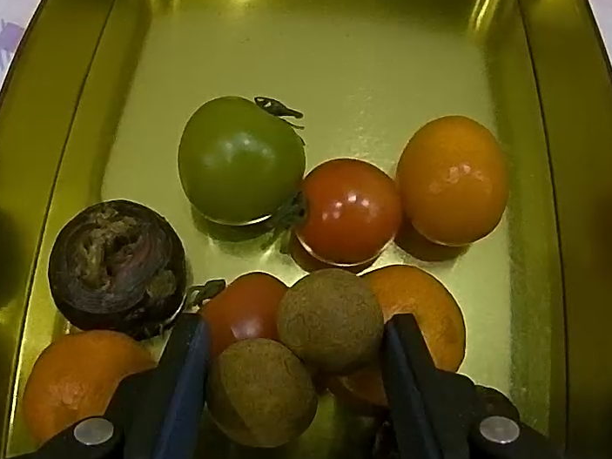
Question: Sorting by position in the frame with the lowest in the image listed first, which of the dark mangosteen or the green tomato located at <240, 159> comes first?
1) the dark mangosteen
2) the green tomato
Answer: 1

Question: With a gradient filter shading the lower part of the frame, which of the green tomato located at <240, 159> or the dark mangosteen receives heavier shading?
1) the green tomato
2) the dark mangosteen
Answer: 2

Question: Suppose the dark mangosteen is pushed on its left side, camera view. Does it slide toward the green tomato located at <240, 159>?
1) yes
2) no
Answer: 1

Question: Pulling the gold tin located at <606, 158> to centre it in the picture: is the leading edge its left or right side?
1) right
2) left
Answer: 2

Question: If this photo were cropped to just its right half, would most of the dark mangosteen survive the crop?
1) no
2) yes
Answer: 1

